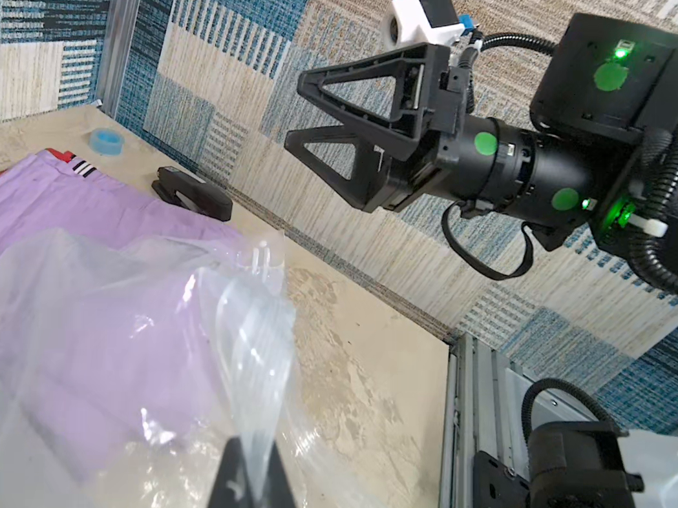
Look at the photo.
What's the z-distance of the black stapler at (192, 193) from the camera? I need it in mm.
around 591mm

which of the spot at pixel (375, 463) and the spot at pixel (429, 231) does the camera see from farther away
the spot at pixel (429, 231)

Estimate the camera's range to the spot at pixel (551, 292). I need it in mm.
around 679mm

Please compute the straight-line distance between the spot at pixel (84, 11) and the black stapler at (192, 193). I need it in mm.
around 360mm

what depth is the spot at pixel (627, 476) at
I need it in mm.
around 363mm

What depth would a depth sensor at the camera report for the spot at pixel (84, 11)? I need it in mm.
around 619mm

